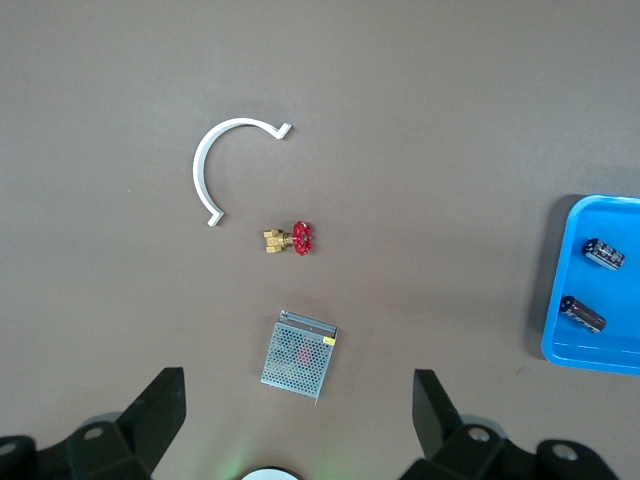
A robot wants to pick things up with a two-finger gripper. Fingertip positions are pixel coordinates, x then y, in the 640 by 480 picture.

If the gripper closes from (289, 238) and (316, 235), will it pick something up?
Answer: Yes

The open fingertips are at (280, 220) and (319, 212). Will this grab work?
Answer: No

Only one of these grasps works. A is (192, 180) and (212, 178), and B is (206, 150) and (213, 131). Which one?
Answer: A

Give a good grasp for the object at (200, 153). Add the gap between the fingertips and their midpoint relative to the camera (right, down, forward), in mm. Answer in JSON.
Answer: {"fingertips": [[201, 134], [217, 147]], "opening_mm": 31, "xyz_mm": [-178, -162, 605]}

